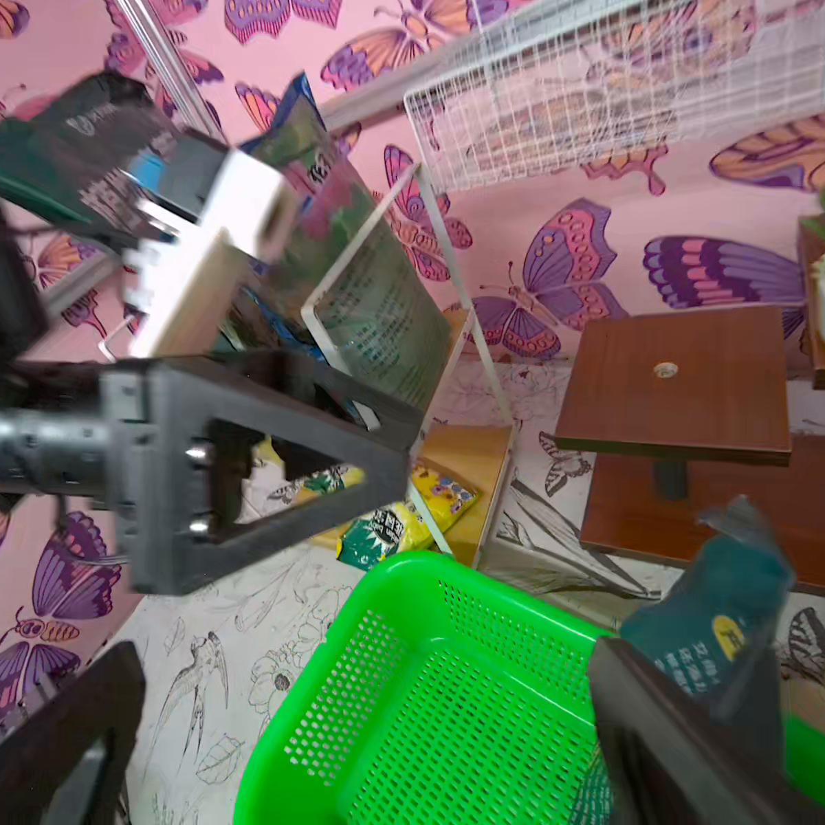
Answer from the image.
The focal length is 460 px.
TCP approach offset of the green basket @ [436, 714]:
8.1 inches
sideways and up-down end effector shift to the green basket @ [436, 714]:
2.5 inches right, then 13.8 inches down
